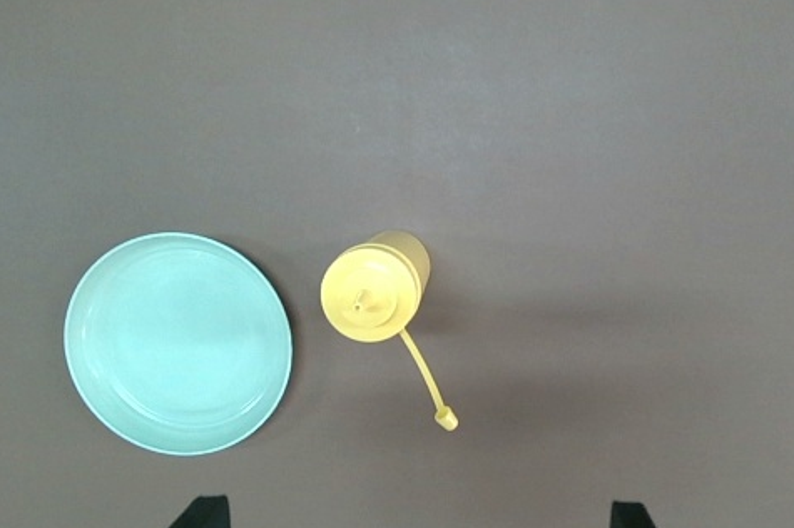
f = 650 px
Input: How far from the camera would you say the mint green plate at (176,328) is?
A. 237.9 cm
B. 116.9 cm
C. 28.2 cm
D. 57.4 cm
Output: D. 57.4 cm
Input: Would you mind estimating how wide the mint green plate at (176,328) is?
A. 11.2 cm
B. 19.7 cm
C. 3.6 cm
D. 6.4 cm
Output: B. 19.7 cm
